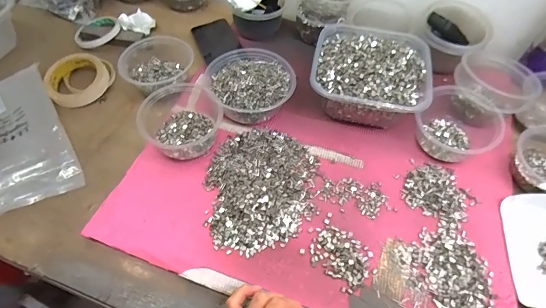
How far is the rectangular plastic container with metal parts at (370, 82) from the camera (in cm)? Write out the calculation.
Edges: (309, 76), (432, 76)
Actual size ~ 20.0 cm
Apparent size = 432 - 309 = 123 px
Focal length ~ 340 px
Distance = focal length * actual size / apparent size = 340 * 20.0 / 123 = 55.3 cm
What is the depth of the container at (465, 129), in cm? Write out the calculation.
Edges: (416, 125), (505, 125)
Actual size ~ 13.4 cm
Apparent size = 505 - 416 = 89 px
Distance = focal length * actual size / apparent size = 340 * 13.4 / 89 = 51.2 cm
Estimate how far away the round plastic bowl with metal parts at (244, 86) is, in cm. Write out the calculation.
Edges: (202, 84), (296, 84)
Actual size ~ 15.0 cm
Apparent size = 296 - 202 = 94 px
Distance = focal length * actual size / apparent size = 340 * 15.0 / 94 = 54.3 cm
